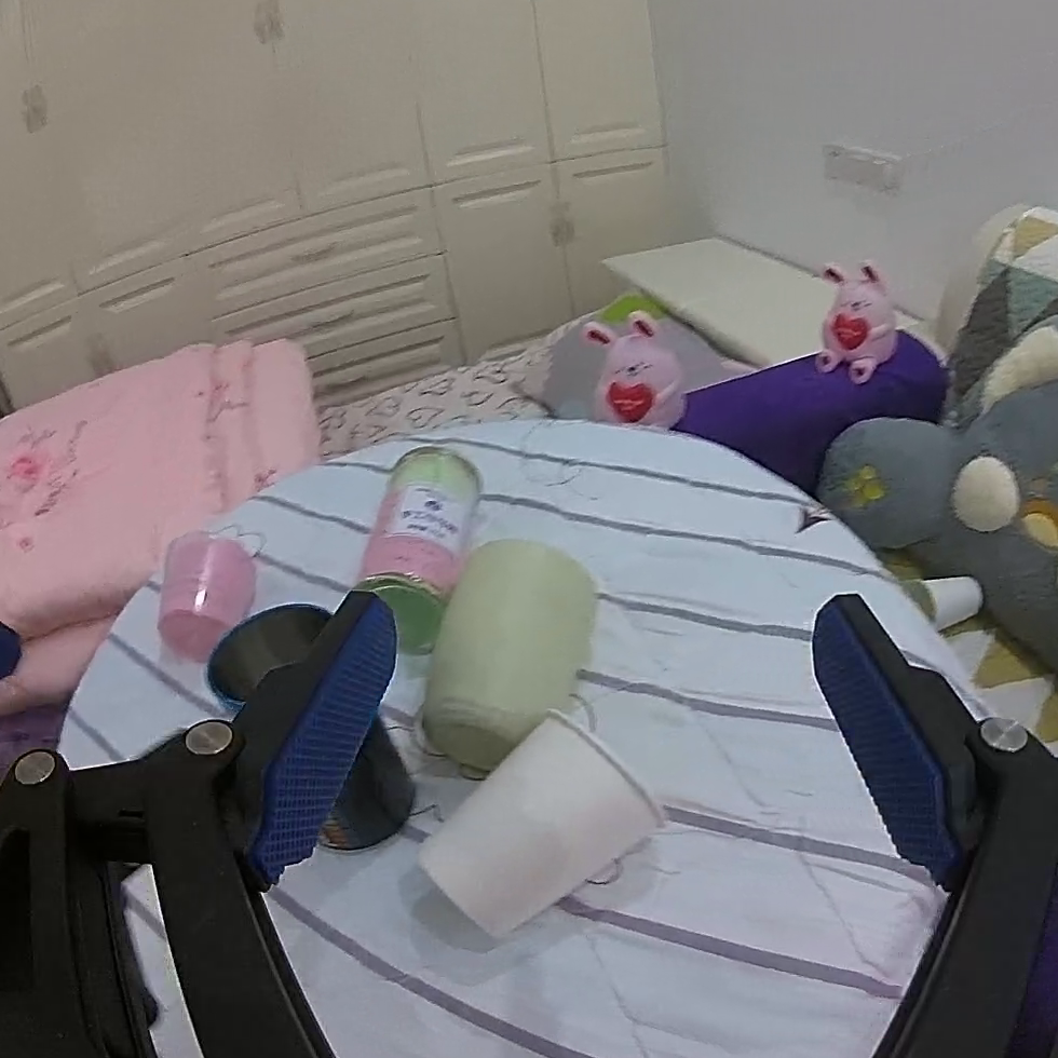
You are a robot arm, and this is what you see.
If objects in the photo were listed from top to bottom, which of the pink cup located at 208,570 or the white paper cup located at 561,809 would come later?
1: the pink cup
2: the white paper cup
Answer:
2
For a vector drawn from the pink-labelled jar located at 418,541 to the pink cup located at 208,570 in image coordinates, does its horizontal component point left or right?
1: right
2: left
Answer:
2
A person faces the camera. To push the pink cup located at 208,570 toward the pale green cup located at 519,614, which way should they slide it, their right or left?
1: right
2: left
Answer:
2
Using a heat-style depth colormap where near is light and far is dark, would the pink-labelled jar or the white paper cup located at 561,809 be the darker patch? Pick the white paper cup located at 561,809 or the pink-labelled jar.
1: the white paper cup
2: the pink-labelled jar
Answer:
2
